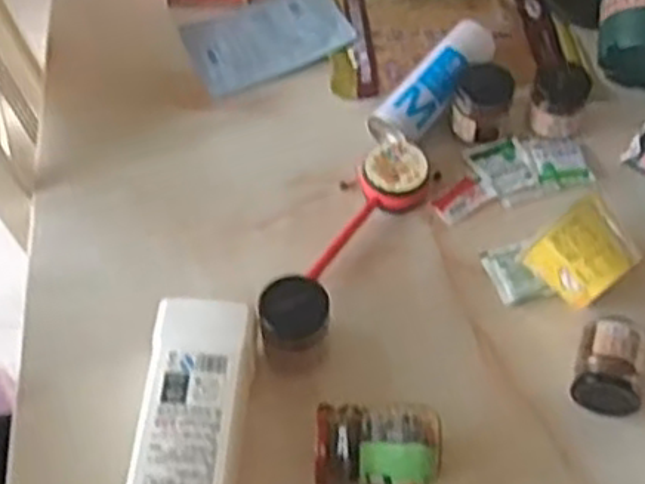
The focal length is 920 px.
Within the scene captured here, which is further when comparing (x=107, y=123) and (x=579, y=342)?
(x=107, y=123)

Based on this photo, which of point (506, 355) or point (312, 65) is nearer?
point (506, 355)

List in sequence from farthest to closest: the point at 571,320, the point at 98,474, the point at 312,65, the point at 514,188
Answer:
1. the point at 312,65
2. the point at 514,188
3. the point at 571,320
4. the point at 98,474

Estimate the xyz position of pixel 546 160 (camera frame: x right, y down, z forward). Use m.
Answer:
(0.231, -0.084, 0.929)

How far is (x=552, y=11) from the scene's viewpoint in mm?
1044

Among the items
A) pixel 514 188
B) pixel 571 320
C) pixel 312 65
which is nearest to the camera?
pixel 571 320

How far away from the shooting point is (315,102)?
97.7cm

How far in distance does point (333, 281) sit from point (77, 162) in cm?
29.9

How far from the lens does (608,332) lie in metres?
0.756

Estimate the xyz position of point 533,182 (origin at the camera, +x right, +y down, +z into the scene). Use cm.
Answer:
(21.2, -6.0, 91.0)

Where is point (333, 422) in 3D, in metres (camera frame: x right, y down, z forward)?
(0.009, 0.139, 0.711)

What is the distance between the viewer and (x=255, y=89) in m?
1.001

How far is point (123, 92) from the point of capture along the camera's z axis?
3.285 ft

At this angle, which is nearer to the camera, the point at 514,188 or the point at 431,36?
the point at 514,188

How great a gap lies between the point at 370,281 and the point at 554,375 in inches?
7.27

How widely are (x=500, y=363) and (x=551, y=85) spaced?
28.6 cm

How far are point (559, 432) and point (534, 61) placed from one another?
0.430m

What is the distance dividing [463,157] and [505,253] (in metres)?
0.127

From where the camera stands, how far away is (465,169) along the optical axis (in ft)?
3.030

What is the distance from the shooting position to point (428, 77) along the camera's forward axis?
92.4 cm

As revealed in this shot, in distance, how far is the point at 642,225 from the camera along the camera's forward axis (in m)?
0.901

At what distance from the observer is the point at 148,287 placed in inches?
33.15

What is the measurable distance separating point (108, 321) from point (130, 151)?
214 millimetres
